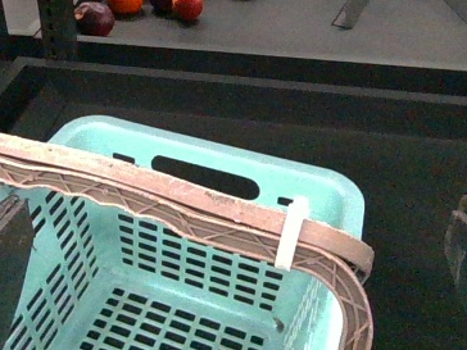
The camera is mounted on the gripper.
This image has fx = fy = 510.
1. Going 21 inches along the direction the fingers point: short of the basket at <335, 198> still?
No
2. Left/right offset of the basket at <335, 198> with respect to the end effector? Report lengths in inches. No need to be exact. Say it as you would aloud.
Five inches to the right
